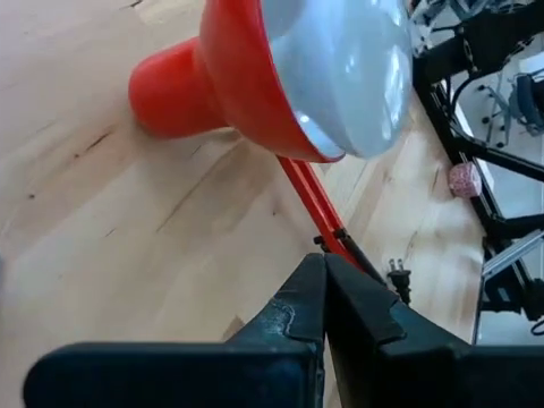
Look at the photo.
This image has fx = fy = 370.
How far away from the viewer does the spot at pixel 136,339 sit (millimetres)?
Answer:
I'd say 229 mm.
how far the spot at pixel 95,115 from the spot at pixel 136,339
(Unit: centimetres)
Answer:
Around 14 cm, point to point.
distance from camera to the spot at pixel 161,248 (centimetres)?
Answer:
About 25 cm.
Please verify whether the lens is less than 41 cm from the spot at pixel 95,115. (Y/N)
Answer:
Y
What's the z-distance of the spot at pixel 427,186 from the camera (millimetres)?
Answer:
That's 569 mm.
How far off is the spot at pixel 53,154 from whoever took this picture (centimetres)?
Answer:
Its depth is about 22 cm.
